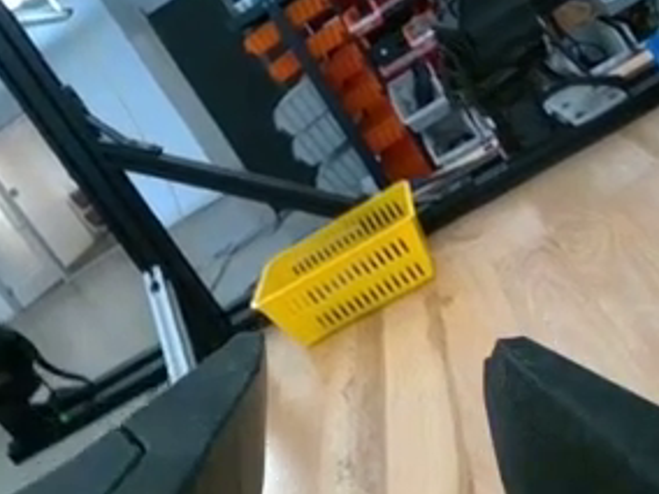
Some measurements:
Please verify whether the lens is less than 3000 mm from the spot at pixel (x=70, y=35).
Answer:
No.
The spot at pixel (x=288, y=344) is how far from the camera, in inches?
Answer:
26.1 in.
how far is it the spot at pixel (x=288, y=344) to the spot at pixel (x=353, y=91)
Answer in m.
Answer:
2.041 m.
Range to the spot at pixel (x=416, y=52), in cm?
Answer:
236.4 cm.
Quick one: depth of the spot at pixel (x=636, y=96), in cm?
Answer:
65.4 cm.
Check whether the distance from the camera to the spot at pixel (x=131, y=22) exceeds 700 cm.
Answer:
No.
